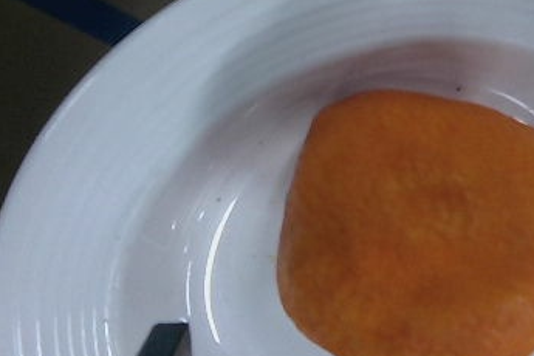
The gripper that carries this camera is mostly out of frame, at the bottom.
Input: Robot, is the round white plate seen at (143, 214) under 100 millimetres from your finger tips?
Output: Yes.
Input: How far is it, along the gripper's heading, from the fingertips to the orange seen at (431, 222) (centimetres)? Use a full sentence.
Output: In the gripper's forward direction, the gap from the tips to the orange seen at (431, 222) measures 2.0 centimetres.
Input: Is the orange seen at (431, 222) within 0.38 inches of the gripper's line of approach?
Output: No.
